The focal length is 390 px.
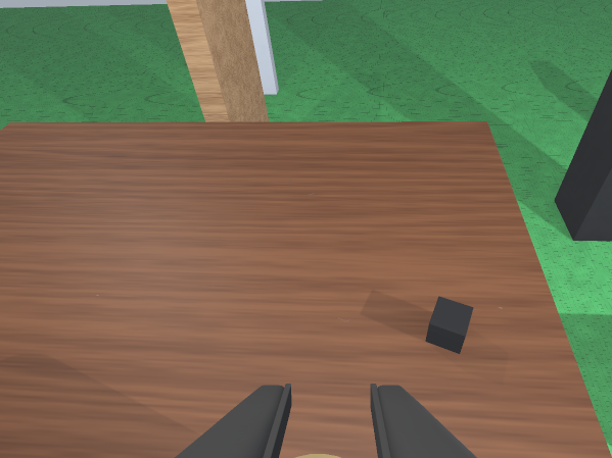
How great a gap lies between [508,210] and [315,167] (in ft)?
0.804

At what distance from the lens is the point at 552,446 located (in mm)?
257

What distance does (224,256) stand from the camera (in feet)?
1.396

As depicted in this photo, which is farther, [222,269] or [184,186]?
[184,186]

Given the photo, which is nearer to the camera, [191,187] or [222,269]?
[222,269]

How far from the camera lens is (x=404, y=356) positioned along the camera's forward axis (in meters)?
0.319

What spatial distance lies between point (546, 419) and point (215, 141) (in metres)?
0.521

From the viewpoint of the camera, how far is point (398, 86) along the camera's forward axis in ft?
8.337

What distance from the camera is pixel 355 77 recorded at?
2.697 m

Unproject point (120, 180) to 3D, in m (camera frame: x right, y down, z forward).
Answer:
(-0.241, -0.065, 0.547)

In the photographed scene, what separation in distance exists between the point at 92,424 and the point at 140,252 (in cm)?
17.9

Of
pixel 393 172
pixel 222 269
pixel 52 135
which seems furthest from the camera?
pixel 52 135

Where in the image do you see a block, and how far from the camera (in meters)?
(449, 324), 0.302 meters

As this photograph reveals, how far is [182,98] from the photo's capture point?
105.80 inches

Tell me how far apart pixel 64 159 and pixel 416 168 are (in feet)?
1.616

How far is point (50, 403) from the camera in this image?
1.092ft

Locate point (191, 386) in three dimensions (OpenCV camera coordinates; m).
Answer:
(-0.090, 0.126, 0.327)

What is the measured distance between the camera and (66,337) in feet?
1.236
